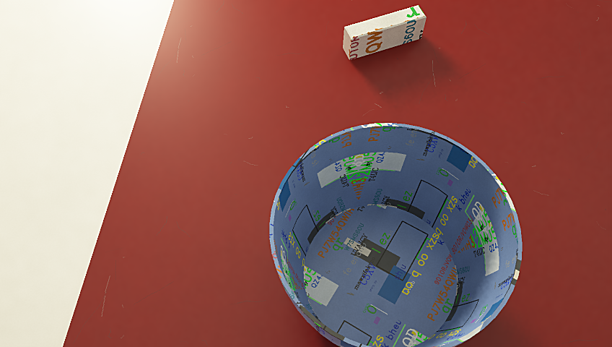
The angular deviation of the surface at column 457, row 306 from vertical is 18°.
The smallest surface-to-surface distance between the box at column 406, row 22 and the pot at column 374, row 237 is 4 inches.
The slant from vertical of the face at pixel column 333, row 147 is 5°.
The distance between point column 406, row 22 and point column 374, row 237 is 6 inches.
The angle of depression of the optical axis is 61°.
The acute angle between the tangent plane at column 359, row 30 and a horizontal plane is 0°.
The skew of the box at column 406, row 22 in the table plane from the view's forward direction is 69°.
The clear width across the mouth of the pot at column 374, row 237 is 4 inches.
